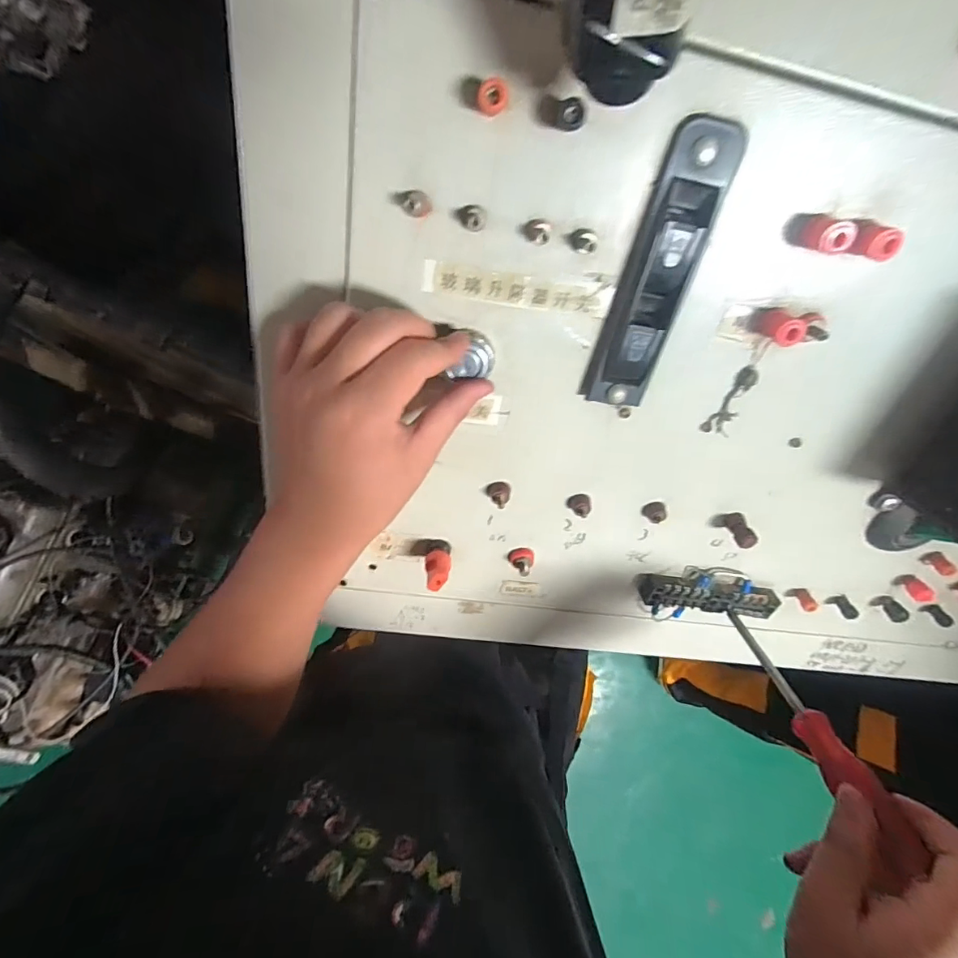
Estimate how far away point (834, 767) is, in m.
0.30
